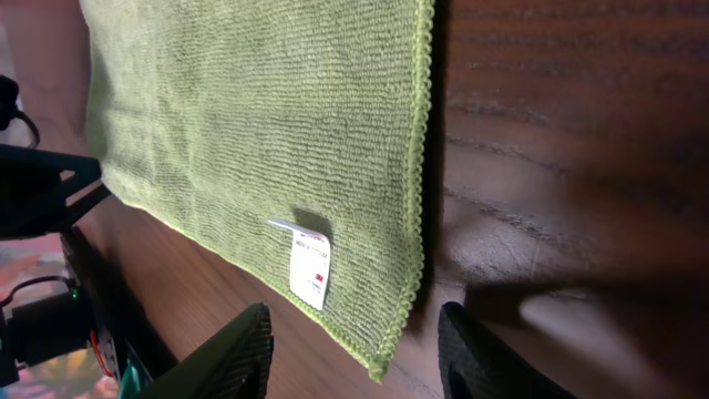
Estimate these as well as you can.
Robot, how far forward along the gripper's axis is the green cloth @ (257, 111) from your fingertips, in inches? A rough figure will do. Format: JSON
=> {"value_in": 3}
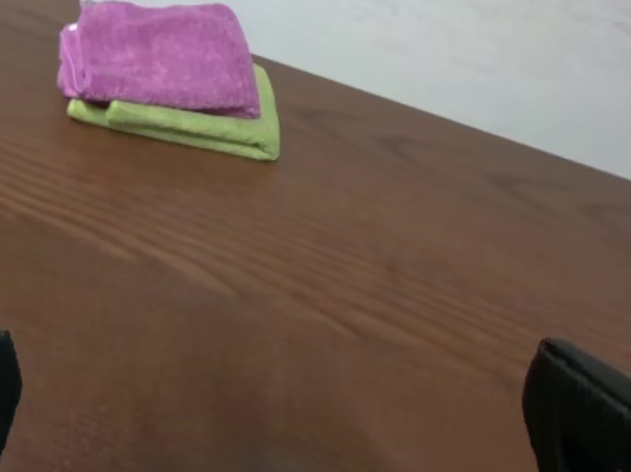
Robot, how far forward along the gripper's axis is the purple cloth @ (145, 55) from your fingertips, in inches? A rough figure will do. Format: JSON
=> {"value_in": 14}
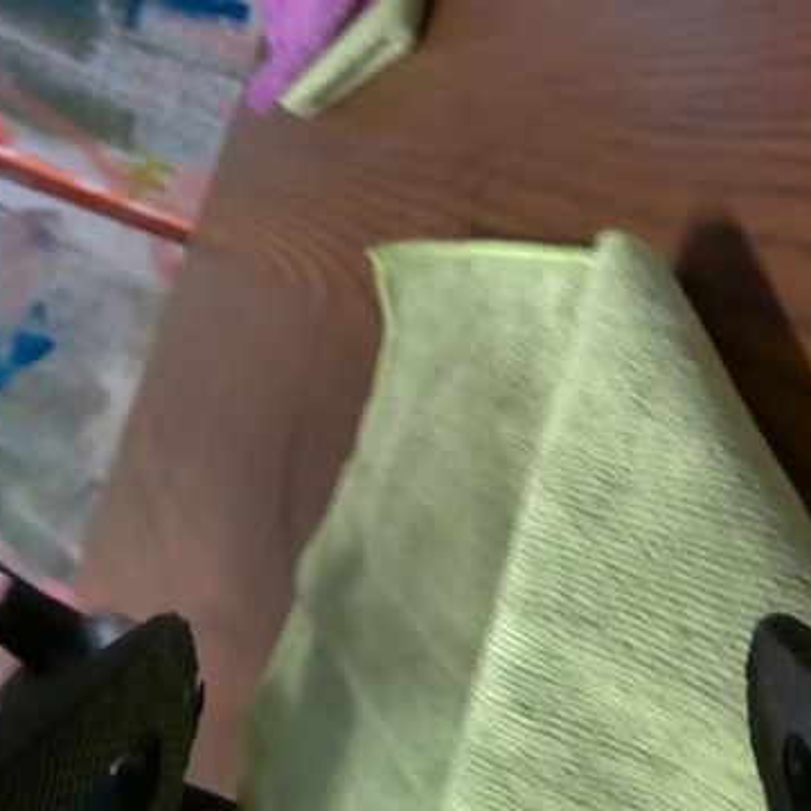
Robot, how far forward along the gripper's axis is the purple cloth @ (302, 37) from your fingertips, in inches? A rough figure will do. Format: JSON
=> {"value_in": 17}
